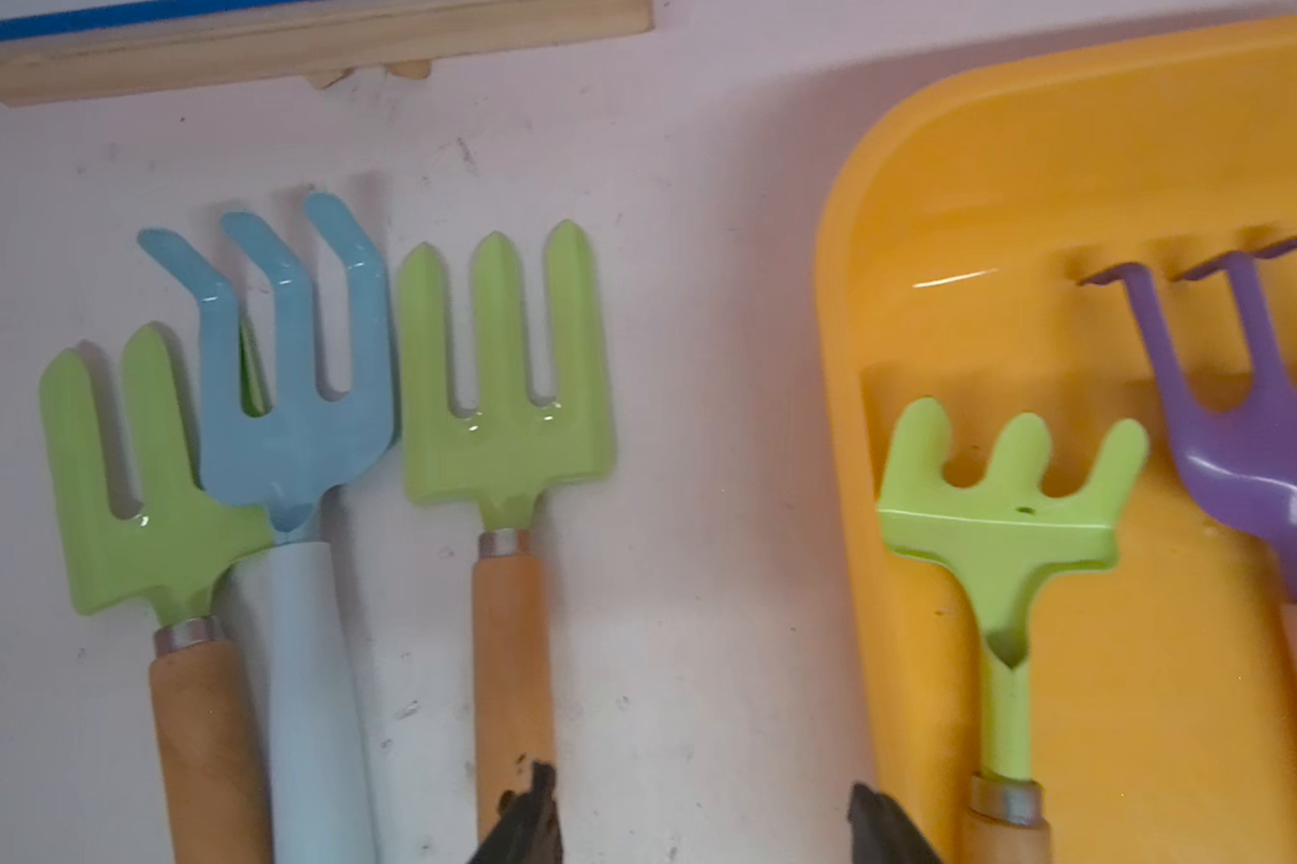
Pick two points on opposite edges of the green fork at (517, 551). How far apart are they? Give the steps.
Actual size ≈ 16.3 cm
Edge pixels: (488, 238), (538, 763)
Apparent size = √((538 − 488)² + (763 − 238)²) = 527 px
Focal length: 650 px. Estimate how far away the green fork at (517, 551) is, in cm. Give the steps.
Distance = focal length × actual size ÷ apparent size = 650 × 16.3 ÷ 527 = 20.1 cm
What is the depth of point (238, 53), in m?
0.212
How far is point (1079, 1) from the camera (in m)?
0.240
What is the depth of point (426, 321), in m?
0.225
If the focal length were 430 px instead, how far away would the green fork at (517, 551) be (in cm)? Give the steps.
Distance = focal length × actual size ÷ apparent size = 430 × 16.3 ÷ 527 = 13.3 cm
